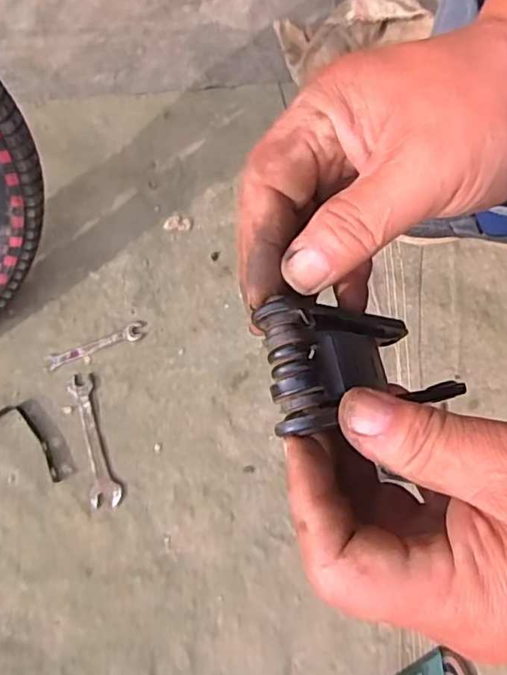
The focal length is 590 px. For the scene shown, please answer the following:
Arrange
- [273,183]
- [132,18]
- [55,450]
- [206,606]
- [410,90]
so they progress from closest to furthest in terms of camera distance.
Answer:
1. [410,90]
2. [273,183]
3. [206,606]
4. [55,450]
5. [132,18]

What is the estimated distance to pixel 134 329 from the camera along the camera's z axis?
721 mm

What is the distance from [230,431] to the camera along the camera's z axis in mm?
681

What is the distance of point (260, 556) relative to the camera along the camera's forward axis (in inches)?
25.22

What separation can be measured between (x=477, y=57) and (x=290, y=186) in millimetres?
76

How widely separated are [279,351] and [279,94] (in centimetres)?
65.9

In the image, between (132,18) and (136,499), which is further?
(132,18)

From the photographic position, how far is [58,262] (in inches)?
29.98

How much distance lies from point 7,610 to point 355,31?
30.10 inches

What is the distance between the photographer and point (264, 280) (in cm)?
20.6

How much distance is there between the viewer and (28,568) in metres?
0.675

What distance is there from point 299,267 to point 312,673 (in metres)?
0.549

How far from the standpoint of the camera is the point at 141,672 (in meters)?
0.632

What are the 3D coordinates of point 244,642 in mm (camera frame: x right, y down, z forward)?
(-3, 308, 624)

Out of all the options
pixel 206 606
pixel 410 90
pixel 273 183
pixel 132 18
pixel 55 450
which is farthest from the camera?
pixel 132 18

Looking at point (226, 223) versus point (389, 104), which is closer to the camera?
point (389, 104)

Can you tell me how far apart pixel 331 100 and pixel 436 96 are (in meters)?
0.037

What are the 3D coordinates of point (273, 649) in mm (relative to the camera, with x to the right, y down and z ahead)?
(27, 316, 619)

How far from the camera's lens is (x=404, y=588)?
0.166 metres

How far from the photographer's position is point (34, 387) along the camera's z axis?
0.722 metres

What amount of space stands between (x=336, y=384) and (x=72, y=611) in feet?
1.842

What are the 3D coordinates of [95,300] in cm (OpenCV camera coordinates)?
(-18.0, -4.8, 74.0)
